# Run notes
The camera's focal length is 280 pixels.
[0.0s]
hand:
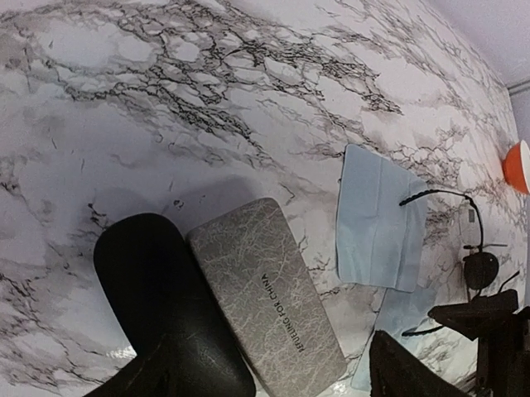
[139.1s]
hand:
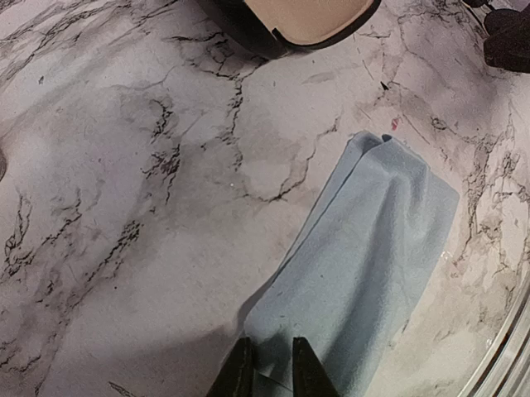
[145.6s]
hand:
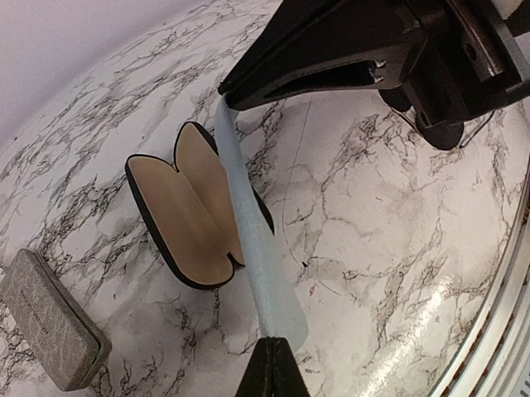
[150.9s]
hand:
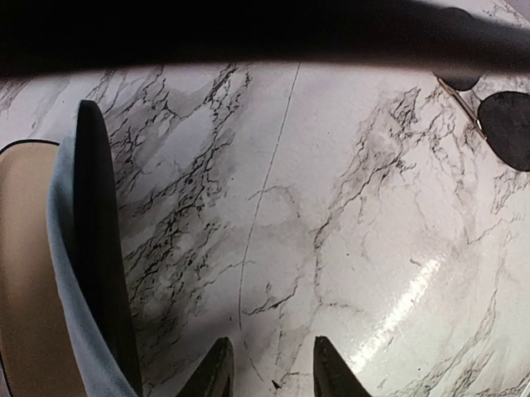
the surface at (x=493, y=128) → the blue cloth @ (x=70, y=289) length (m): 0.269
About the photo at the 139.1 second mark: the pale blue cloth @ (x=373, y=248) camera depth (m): 0.113
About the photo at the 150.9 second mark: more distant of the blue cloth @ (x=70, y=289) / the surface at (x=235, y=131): surface at (x=235, y=131)
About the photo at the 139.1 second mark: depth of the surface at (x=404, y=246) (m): 0.116
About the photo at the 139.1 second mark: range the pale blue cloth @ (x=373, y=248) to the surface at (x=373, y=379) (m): 0.061
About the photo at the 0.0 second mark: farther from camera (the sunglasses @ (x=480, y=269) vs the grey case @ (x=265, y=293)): sunglasses
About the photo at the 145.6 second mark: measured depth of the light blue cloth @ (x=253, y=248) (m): 0.105
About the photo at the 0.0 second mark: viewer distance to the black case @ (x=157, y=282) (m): 0.152
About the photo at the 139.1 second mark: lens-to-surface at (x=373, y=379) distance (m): 0.103
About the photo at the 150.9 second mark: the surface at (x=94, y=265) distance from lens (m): 0.085
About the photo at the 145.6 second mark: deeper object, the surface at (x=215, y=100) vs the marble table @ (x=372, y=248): surface at (x=215, y=100)
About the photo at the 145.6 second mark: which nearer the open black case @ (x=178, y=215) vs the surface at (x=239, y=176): surface at (x=239, y=176)
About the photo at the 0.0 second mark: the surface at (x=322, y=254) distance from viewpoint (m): 0.237
